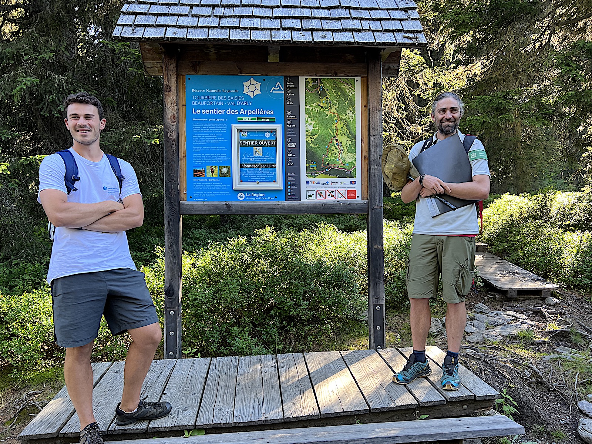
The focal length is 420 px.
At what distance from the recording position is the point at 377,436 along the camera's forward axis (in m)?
2.75

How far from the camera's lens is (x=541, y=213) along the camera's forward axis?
10.2 meters

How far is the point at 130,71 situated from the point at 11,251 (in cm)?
398

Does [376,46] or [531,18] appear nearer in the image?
[376,46]

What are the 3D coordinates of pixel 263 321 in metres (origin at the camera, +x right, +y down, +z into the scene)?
(-0.38, 1.15, 4.89)

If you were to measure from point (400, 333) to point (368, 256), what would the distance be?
2.05m

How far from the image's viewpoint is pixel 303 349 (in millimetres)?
4828

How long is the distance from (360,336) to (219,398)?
2.59m

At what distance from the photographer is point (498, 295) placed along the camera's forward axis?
7.21m

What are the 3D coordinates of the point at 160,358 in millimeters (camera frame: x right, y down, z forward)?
(-1516, 1528, 4746)

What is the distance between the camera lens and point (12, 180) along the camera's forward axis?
22.0ft

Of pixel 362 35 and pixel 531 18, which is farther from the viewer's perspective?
pixel 531 18

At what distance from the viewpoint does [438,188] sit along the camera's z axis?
3191 mm

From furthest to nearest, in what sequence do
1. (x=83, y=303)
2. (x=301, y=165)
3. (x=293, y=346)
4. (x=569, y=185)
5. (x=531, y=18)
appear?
1. (x=569, y=185)
2. (x=531, y=18)
3. (x=293, y=346)
4. (x=301, y=165)
5. (x=83, y=303)

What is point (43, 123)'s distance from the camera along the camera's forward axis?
27.1ft

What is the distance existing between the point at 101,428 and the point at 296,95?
3074 mm

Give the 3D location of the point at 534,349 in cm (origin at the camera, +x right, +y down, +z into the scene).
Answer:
(286, 153, 507)

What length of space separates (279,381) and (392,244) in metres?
4.37

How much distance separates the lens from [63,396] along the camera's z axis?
10.4ft

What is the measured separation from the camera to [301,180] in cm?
397

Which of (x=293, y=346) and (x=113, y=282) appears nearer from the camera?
(x=113, y=282)

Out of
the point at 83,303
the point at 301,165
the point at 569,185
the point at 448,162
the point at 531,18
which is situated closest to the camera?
the point at 83,303

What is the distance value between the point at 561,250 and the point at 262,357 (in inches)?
267
